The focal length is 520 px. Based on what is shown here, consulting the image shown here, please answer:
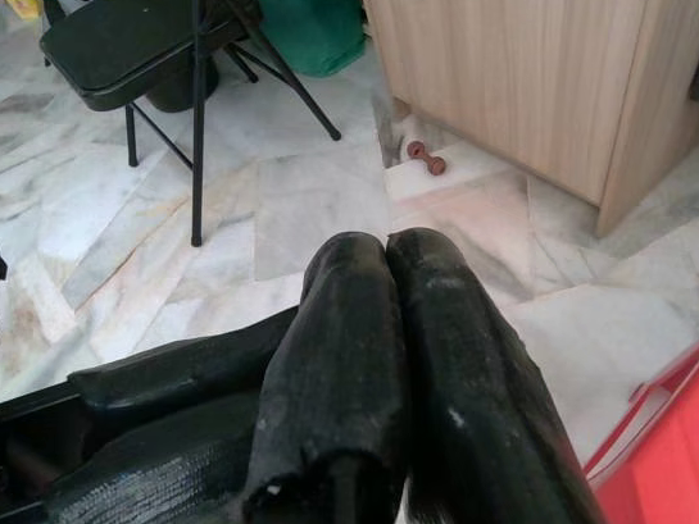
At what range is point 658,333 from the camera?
2.808 feet

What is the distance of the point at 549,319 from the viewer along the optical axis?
918mm

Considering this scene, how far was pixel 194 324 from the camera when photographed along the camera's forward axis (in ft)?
3.703

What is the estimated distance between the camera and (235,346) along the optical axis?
98 millimetres

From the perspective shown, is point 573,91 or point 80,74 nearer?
point 573,91

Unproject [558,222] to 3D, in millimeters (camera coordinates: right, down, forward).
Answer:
(414, -79, 1020)

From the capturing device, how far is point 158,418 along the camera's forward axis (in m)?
0.092

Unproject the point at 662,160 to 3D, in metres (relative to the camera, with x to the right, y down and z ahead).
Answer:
(0.572, -0.186, 0.933)

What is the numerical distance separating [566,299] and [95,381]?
939 millimetres

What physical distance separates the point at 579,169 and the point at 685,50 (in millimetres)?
232

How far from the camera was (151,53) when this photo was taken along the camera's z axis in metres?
1.010

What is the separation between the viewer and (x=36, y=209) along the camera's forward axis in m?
1.552

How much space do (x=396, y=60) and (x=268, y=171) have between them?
43.0 cm

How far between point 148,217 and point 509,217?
919 millimetres

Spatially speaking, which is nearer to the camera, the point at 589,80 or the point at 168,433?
the point at 168,433

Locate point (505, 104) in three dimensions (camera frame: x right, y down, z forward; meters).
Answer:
(0.280, -0.284, 0.924)

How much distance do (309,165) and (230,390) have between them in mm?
1232

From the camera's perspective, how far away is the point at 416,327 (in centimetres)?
6.7

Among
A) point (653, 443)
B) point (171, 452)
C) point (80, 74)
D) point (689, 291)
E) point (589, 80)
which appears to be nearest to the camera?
point (171, 452)

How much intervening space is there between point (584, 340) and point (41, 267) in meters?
1.338

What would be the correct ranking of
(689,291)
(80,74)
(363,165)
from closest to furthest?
1. (689,291)
2. (80,74)
3. (363,165)

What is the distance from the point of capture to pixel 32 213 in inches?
60.79

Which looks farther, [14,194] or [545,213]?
[14,194]
